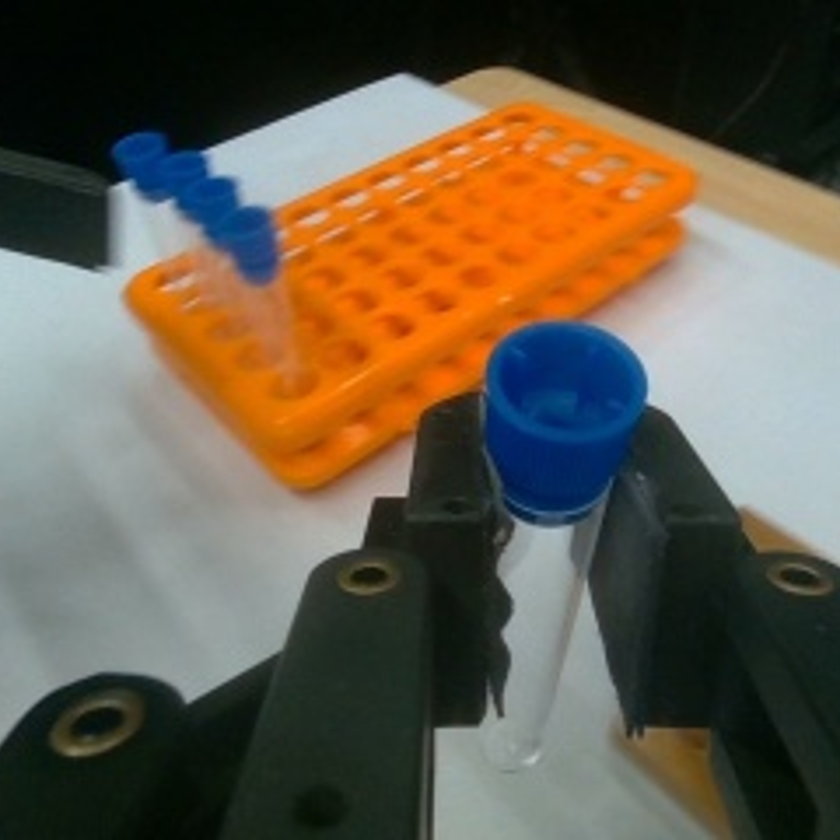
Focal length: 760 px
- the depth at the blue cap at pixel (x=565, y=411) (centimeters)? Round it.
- 9 cm
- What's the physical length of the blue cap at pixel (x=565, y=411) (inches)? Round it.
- 1 in
